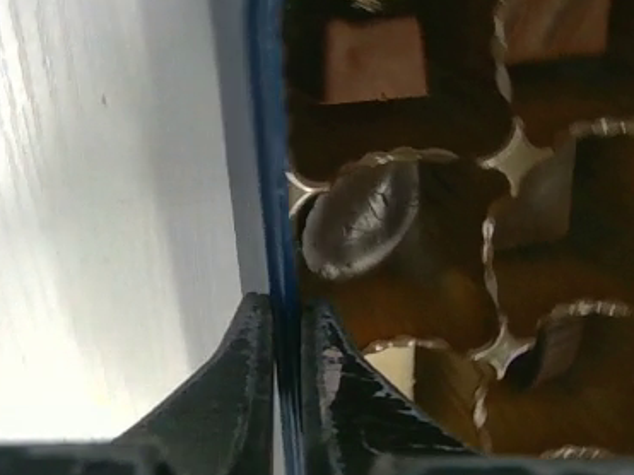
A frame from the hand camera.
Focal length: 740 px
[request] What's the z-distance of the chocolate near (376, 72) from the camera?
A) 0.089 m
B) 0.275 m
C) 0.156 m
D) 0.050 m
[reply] C
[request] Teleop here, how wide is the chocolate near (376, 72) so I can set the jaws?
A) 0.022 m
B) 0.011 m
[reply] A
